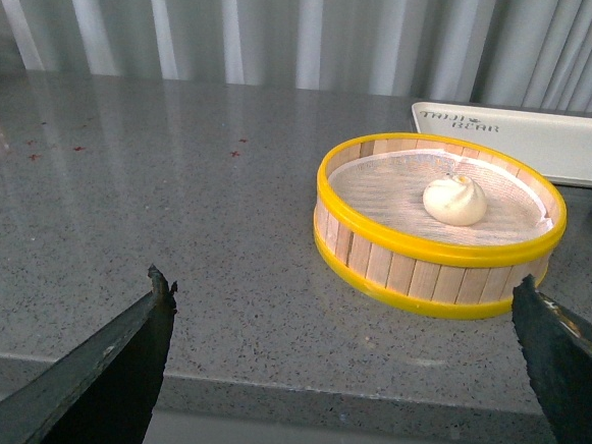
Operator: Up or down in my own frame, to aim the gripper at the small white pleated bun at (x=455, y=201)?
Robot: Down
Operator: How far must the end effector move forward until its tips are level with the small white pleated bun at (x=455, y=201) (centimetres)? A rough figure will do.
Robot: 25 centimetres
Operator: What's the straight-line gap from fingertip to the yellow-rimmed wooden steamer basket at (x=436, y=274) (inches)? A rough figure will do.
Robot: 9 inches
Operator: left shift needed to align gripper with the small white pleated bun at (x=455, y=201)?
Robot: No
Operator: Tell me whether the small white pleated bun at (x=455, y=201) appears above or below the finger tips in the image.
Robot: Above
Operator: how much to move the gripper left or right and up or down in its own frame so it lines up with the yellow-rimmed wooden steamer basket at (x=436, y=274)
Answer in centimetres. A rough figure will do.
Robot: Right 9 centimetres and down 12 centimetres
